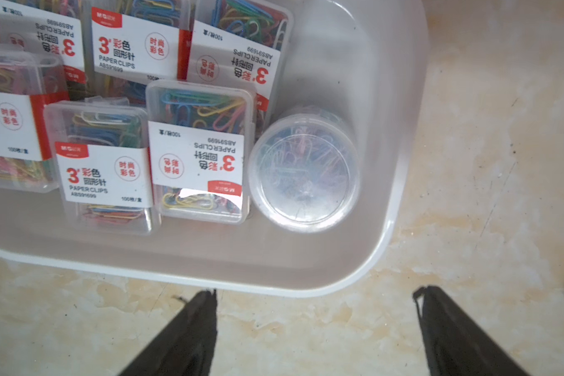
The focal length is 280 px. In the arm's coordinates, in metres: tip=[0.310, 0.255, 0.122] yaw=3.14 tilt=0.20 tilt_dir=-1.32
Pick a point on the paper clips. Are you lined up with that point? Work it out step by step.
Paper clips: pixel (200, 150)
Going straight down, the gripper lands at: (323, 220)
Offset right in the image ~ -0.064 m
Offset up in the image ~ 0.037 m
Image right, in the arm's axes = (cos(yaw), sin(yaw)) = (cos(3.14), sin(3.14)) = (-1.000, 0.002)
Image up, in the arm's axes = (-sin(yaw), cos(yaw)) = (-0.002, -1.000)
Move = offset right * image right + offset up * image up = -0.064 * (-1.000, 0.002) + 0.037 * (-0.002, -1.000) = (0.064, -0.037) m
Goal = tip + move = (0.310, 0.255) + (0.064, -0.037) = (0.374, 0.218) m
Length of the move = sqrt(0.064**2 + (-0.037)**2) = 0.074 m
Lined up (within 0.02 m)? 0.074 >= 0.02, so no
